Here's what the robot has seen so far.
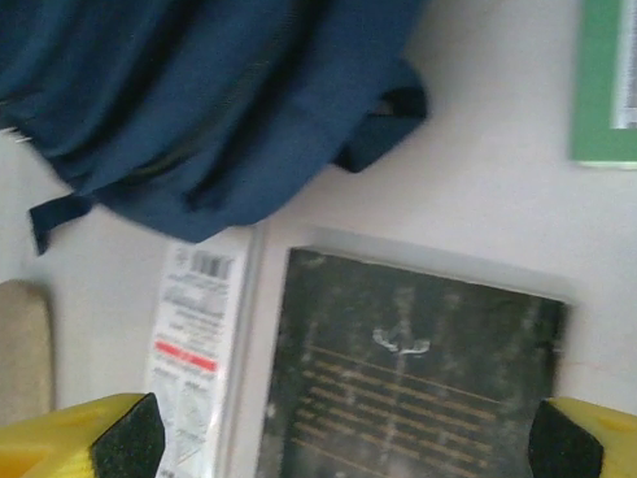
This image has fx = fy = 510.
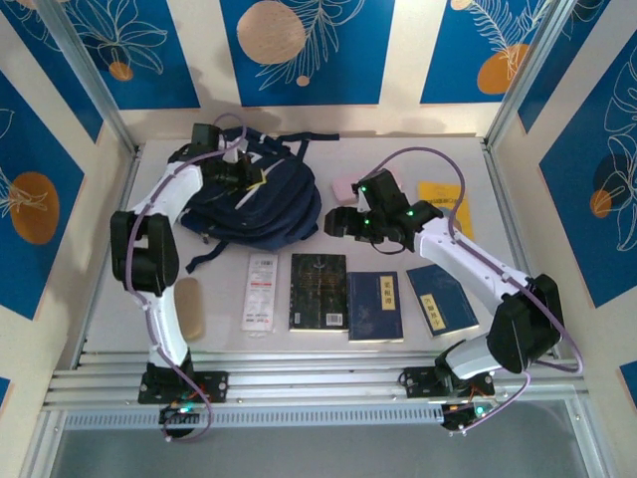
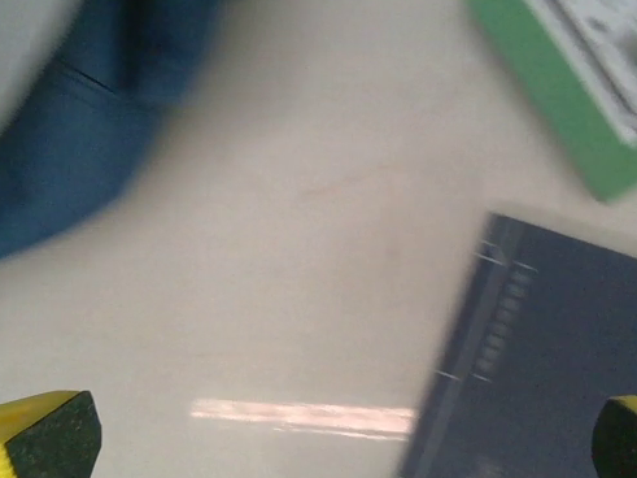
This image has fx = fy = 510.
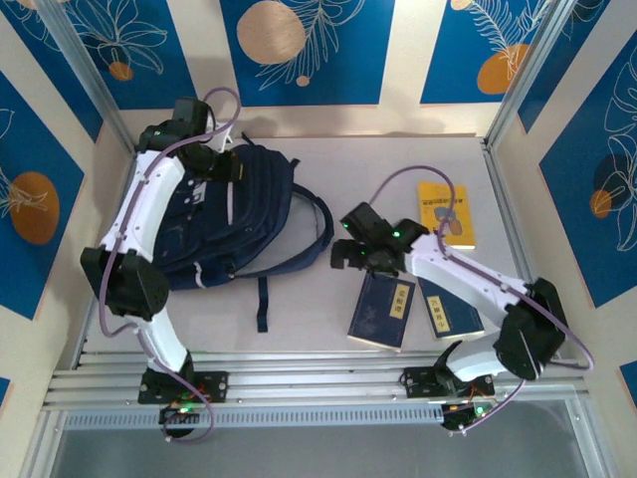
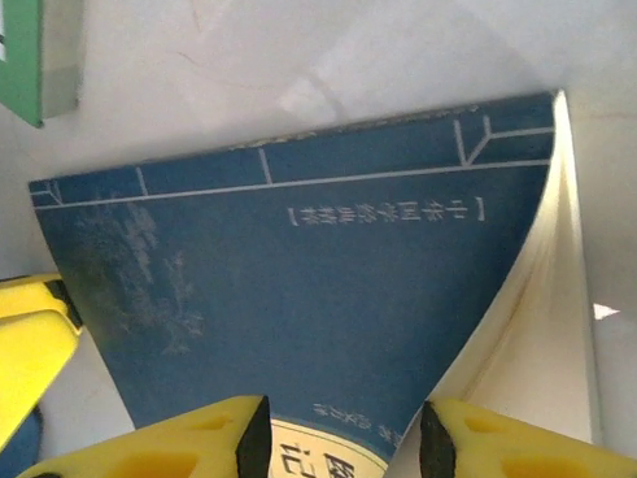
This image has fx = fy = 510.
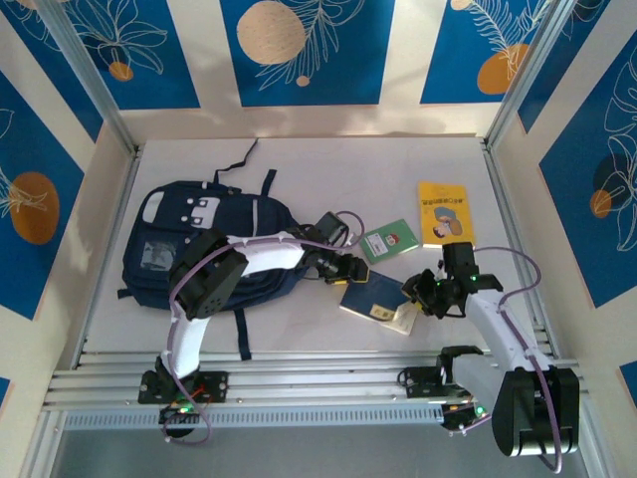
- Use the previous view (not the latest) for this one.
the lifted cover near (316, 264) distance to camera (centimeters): 13.1
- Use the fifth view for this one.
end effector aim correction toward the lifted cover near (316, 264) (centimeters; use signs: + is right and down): -0.7, -0.7
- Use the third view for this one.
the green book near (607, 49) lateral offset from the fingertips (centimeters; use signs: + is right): 9.1
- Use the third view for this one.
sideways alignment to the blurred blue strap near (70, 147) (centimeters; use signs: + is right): -10.2
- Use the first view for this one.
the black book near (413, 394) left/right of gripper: right
